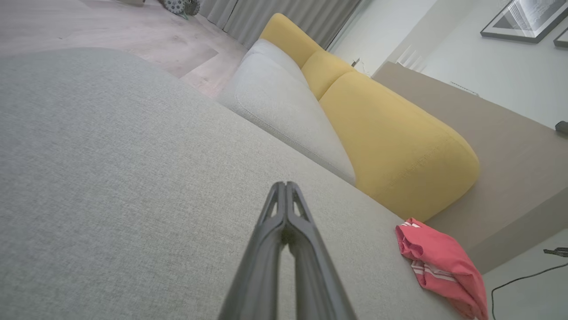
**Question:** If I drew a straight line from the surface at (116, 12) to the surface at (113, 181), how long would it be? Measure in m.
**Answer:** 1.82

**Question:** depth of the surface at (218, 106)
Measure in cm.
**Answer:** 47

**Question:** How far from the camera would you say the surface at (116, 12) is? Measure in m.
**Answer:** 1.35

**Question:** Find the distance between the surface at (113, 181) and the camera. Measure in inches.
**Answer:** 8

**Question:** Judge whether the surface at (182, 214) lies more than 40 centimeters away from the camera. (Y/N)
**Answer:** N.

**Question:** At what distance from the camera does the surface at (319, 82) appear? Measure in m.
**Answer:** 1.85

